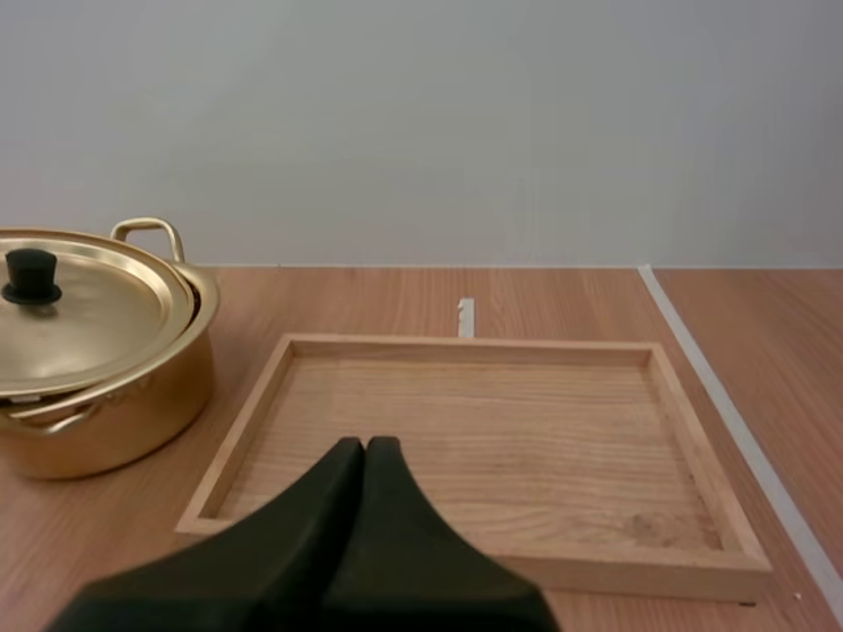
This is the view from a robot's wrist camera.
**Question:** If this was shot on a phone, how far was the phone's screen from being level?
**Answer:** ~57°

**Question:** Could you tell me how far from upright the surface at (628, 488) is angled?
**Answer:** ~89°

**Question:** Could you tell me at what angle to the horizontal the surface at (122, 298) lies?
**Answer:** ~22°

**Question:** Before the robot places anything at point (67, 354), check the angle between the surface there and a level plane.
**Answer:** ~13°

